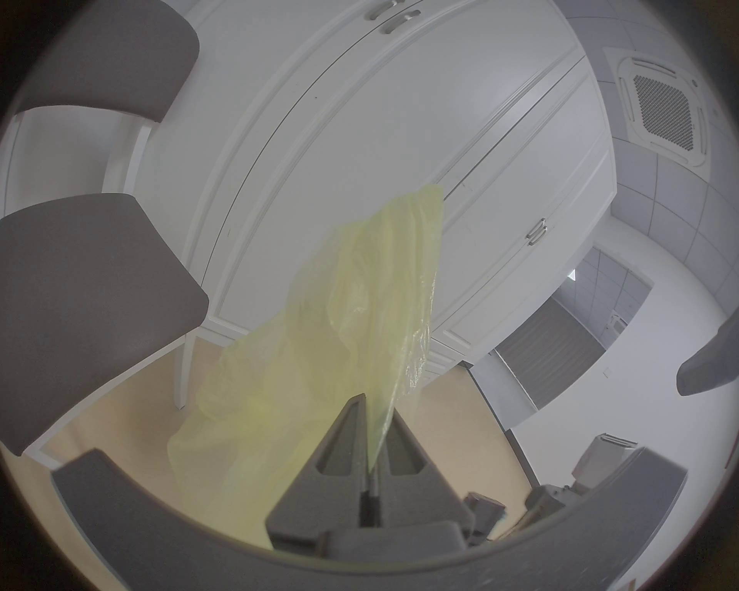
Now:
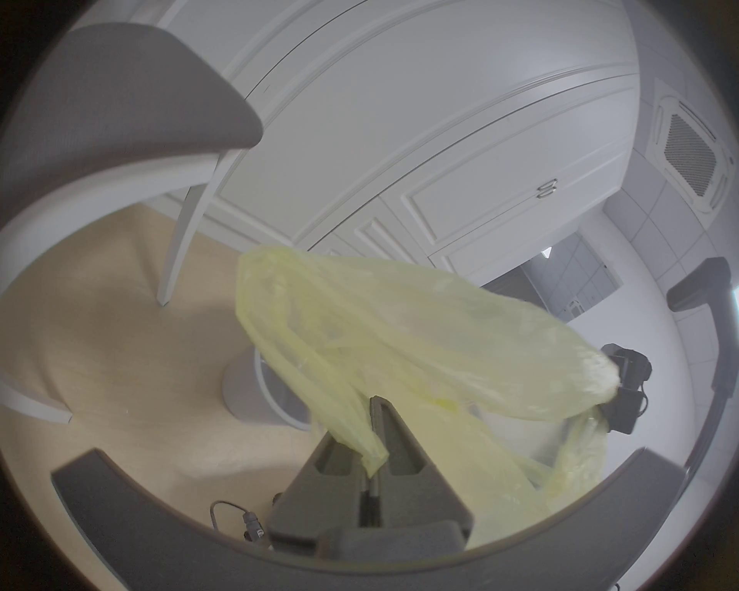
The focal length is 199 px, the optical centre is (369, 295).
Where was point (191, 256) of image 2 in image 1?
[204, 364]
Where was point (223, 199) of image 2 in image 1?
[223, 318]
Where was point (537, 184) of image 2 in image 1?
[524, 232]
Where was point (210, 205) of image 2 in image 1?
[214, 322]
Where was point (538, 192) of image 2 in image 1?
[528, 239]
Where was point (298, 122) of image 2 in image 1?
[263, 253]
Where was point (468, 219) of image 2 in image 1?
[459, 291]
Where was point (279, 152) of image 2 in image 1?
[256, 279]
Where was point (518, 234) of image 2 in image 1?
[522, 285]
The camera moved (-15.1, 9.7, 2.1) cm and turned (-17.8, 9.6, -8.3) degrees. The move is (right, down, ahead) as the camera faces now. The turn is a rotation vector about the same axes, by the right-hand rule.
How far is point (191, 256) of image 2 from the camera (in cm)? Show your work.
Match in image 1: (204, 364)
Lens distortion: too large to triangulate
Estimated depth ~ 43.4 cm
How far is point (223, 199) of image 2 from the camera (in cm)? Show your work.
Match in image 1: (223, 318)
Lens distortion: too large to triangulate
Estimated depth ~ 42.4 cm
